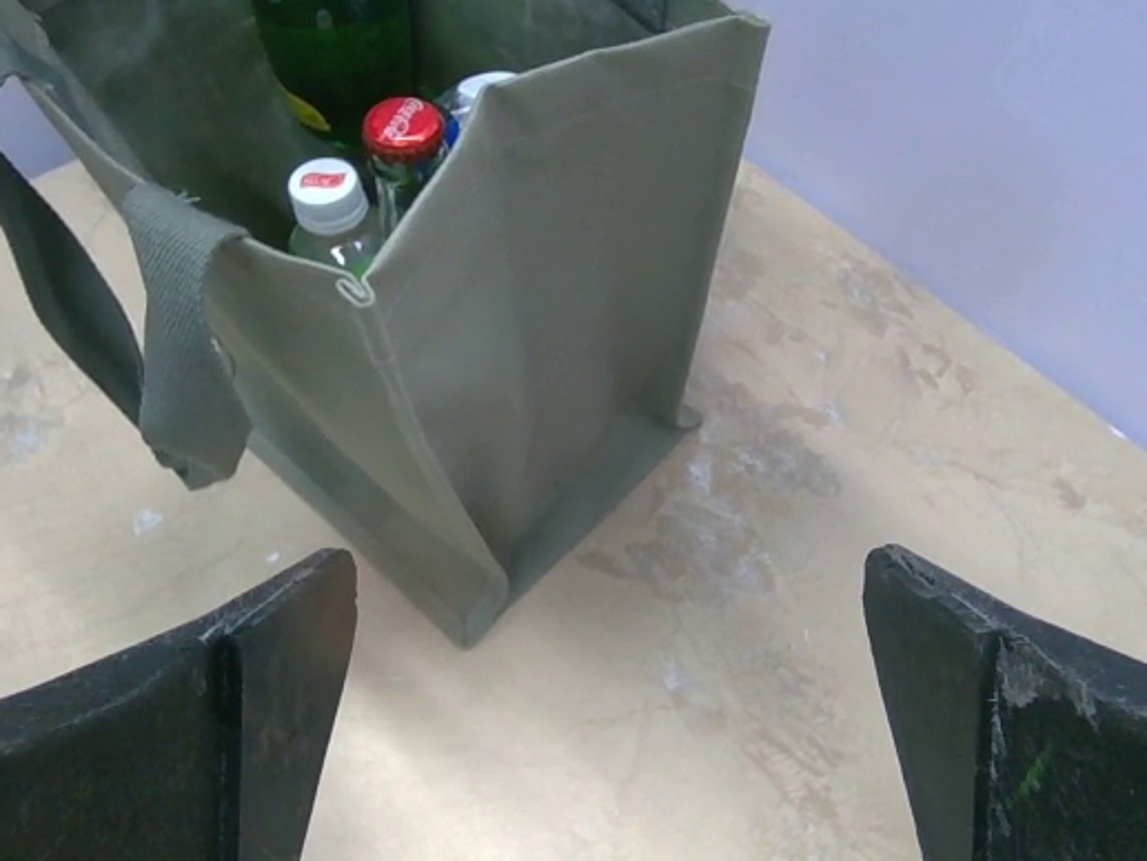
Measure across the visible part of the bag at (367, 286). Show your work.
Physical size ≈ 29.0 cm
Opposite edges: (25, 286), (706, 286)
Size in the image = 706 − 25 = 681 px
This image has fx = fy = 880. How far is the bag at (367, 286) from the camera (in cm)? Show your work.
Distance = focal length × physical size ÷ size in the image = 880 × 29.0 ÷ 681 = 37.5 cm
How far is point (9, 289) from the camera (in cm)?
62.1
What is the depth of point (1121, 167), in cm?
49.7
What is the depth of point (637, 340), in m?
0.454
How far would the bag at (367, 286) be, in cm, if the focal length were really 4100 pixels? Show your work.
Distance = focal length × physical size ÷ size in the image = 4100 × 29.0 ÷ 681 = 174.6 cm
